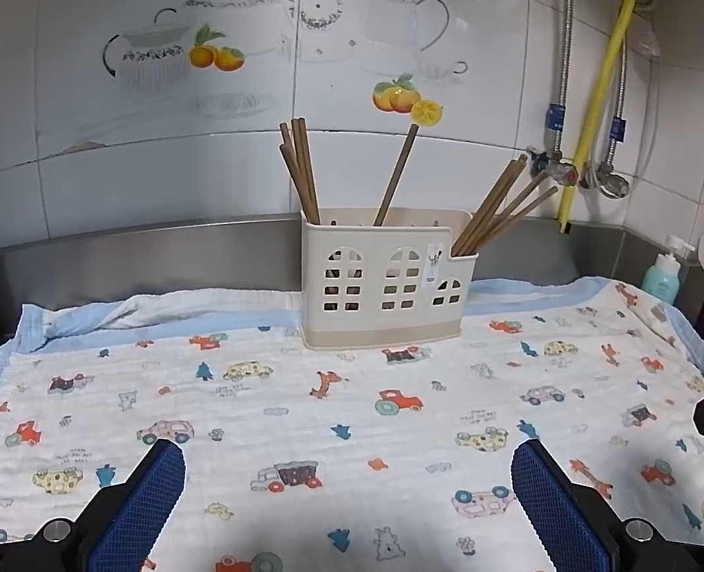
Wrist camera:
What's the camera's distance to the spot at pixel (x=347, y=54)?
44.8 cm
What's the camera's distance to the spot at pixel (x=16, y=506)?
20.7 cm
What's the camera's distance to the spot at pixel (x=410, y=447)?
32.5 cm
What's the camera's distance to the spot at pixel (x=107, y=236)?
43.3 cm
What's the camera's distance to the spot at pixel (x=477, y=331)?
50.2 cm
What's the camera's distance to the spot at pixel (x=205, y=146)?
45.1 cm
Need depth of the spot at pixel (x=506, y=258) from the camera.
62.1 cm
Give the 3D distance separating the spot at pixel (x=347, y=54) and the spot at pixel (x=506, y=258).
38.8 cm
